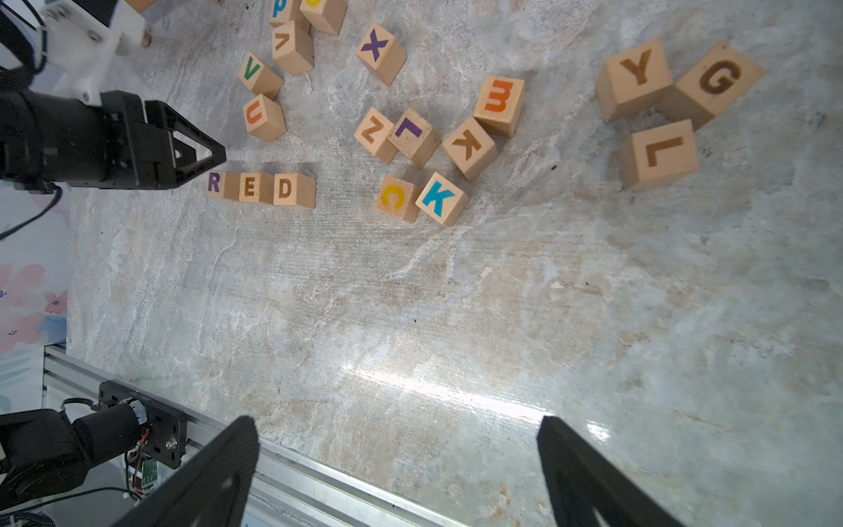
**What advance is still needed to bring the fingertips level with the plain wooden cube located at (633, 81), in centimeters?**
15.6 centimeters

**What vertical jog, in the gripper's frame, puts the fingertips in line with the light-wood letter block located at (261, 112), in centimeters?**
up 8.1 centimeters

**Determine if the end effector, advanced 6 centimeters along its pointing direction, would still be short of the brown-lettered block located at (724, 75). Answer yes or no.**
yes

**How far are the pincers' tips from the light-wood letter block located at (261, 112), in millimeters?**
327 millimeters

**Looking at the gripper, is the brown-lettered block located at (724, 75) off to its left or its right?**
right

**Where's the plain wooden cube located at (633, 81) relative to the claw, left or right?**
right

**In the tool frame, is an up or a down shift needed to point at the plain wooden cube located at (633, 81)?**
up

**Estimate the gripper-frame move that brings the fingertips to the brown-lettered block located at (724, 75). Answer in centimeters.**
right 18.6 centimeters / up 10.2 centimeters / forward 13.9 centimeters

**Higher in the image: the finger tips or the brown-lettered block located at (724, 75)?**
the brown-lettered block located at (724, 75)

